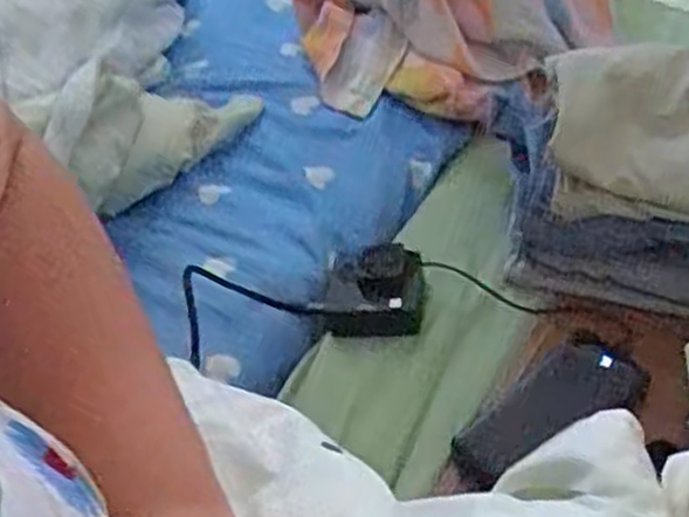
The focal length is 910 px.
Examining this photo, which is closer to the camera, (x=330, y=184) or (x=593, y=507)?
(x=593, y=507)

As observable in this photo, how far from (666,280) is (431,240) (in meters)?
0.21

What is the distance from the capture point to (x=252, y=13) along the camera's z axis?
115.7 cm

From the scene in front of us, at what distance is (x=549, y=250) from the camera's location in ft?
2.56

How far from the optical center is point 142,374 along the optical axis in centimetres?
40.8

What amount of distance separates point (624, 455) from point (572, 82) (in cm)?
34.0

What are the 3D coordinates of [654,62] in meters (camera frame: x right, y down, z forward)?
(0.272, -0.172, 0.774)

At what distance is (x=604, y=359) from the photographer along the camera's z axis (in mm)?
713

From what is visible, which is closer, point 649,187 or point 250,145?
point 649,187

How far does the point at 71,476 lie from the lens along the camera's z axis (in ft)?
1.00

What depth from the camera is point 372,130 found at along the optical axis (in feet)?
3.10

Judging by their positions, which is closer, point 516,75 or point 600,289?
point 600,289

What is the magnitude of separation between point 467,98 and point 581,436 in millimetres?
430

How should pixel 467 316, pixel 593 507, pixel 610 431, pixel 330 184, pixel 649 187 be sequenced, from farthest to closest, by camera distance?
pixel 330 184
pixel 467 316
pixel 649 187
pixel 610 431
pixel 593 507

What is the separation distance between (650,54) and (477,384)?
331 mm

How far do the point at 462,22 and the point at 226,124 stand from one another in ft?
0.89

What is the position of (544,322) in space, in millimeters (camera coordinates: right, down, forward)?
(170, 54, 760)

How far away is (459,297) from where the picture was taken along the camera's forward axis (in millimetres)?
781

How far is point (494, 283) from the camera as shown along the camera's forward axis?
794 mm

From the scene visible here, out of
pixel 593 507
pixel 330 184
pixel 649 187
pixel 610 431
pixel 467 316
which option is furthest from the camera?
pixel 330 184

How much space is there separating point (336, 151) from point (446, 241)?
16.8 centimetres

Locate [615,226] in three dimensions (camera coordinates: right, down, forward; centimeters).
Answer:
(22.1, -2.6, 72.1)

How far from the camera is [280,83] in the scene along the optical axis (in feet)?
3.29
